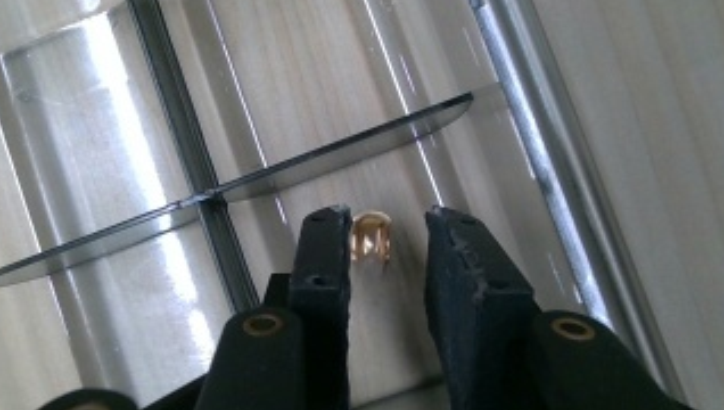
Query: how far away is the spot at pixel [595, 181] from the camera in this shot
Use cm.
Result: Maybe 12.1 cm.
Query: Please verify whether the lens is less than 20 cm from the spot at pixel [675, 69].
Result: yes
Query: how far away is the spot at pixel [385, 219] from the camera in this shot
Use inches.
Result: Maybe 4.8 in.
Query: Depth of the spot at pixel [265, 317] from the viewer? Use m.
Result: Its depth is about 0.069 m.
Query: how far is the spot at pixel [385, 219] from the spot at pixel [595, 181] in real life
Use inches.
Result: They're about 2.0 in apart.
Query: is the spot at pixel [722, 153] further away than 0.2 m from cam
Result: no
